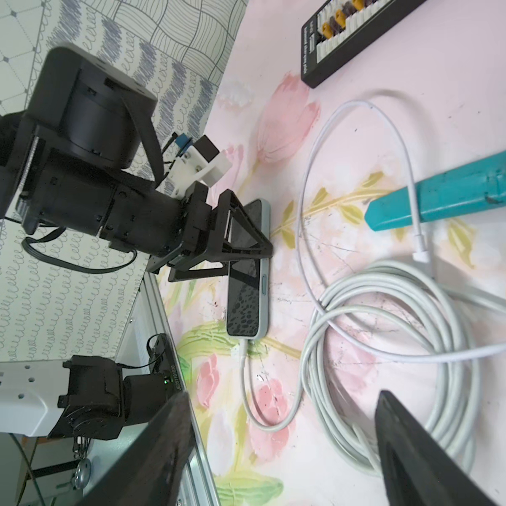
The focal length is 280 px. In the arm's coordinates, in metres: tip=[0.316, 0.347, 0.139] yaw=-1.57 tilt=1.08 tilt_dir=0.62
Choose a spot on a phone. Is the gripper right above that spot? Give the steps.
Phone: pixel (248, 302)
Spot straight below the gripper: (429, 385)
Gap right in the picture ≈ -0.180 m
Gap up in the picture ≈ 0.068 m
Picture right, in the arm's axes = (cos(yaw), sin(yaw)) = (cos(-1.57), sin(-1.57)) = (0.001, -1.000)
Picture up, in the arm's axes = (-sin(yaw), cos(yaw)) = (1.000, 0.001)
Move = gap right · picture right + gap up · picture up = -0.180 · (0.001, -1.000) + 0.068 · (1.000, 0.001) = (0.068, 0.180) m
New position = tip + move = (0.316, 0.347) + (0.068, 0.180) = (0.384, 0.527) m
Length of the move = √(0.068² + 0.180²) = 0.192 m
Lined up (within 0.02 m)? 0.192 ≥ 0.02, so no
